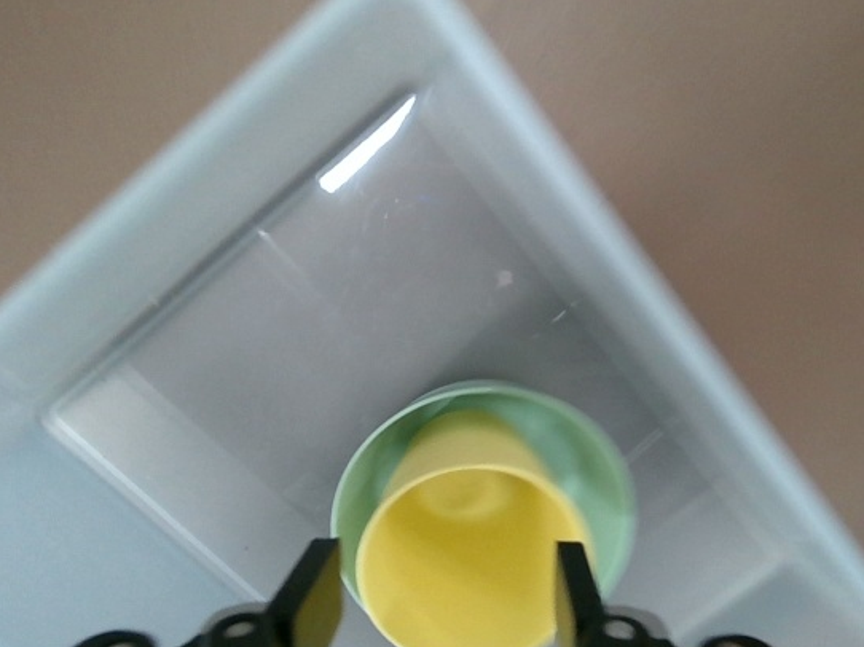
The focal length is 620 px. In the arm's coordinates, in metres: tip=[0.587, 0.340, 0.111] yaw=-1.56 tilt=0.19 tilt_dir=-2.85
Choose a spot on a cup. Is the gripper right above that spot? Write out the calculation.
Cup: at (458, 555)
Going straight down, the gripper lands at: (448, 436)
Gap right in the picture ≈ 0.001 m
Gap up in the picture ≈ -0.053 m
Picture right, in the arm's axes = (cos(yaw), sin(yaw)) = (cos(-1.56), sin(-1.56)) = (0.011, -1.000)
Picture up, in the arm's axes = (-sin(yaw), cos(yaw)) = (1.000, 0.011)
Move = gap right * picture right + gap up * picture up = 0.001 * (0.011, -1.000) + (-0.053) * (1.000, 0.011) = (-0.053, -0.002) m
Target = tip + move = (0.587, 0.340) + (-0.053, -0.002) = (0.534, 0.338) m
Length of the move = sqrt((-0.053)^2 + (-0.002)^2) = 0.053 m
Lined up (within 0.02 m)? 0.053 >= 0.02, so no
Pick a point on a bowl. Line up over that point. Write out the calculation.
Bowl: at (595, 454)
Going straight down, the gripper lands at: (448, 436)
Gap right in the picture ≈ 0.065 m
Gap up in the picture ≈ -0.023 m
Picture right, in the arm's axes = (cos(yaw), sin(yaw)) = (cos(-1.56), sin(-1.56)) = (0.011, -1.000)
Picture up, in the arm's axes = (-sin(yaw), cos(yaw)) = (1.000, 0.011)
Move = gap right * picture right + gap up * picture up = 0.065 * (0.011, -1.000) + (-0.023) * (1.000, 0.011) = (-0.022, -0.065) m
Target = tip + move = (0.587, 0.340) + (-0.022, -0.065) = (0.565, 0.275) m
Length of the move = sqrt((-0.022)^2 + (-0.065)^2) = 0.069 m
Lined up to begin with (within 0.02 m)? 0.069 >= 0.02, so no
